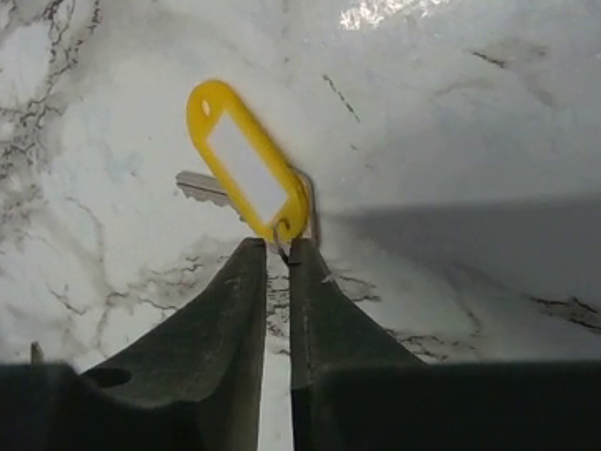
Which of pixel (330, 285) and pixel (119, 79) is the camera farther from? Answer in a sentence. Pixel (119, 79) lies farther out.
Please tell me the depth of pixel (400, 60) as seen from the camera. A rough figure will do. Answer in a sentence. The depth is 13 centimetres.
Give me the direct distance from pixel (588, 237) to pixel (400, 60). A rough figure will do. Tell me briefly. 5 centimetres or so.
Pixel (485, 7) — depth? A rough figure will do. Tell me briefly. 12 centimetres, roughly.
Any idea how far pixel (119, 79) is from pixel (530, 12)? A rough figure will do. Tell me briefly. Roughly 13 centimetres in a straight line.
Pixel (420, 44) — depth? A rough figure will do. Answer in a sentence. That's 13 centimetres.
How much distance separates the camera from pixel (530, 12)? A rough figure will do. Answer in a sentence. It's about 11 centimetres away.
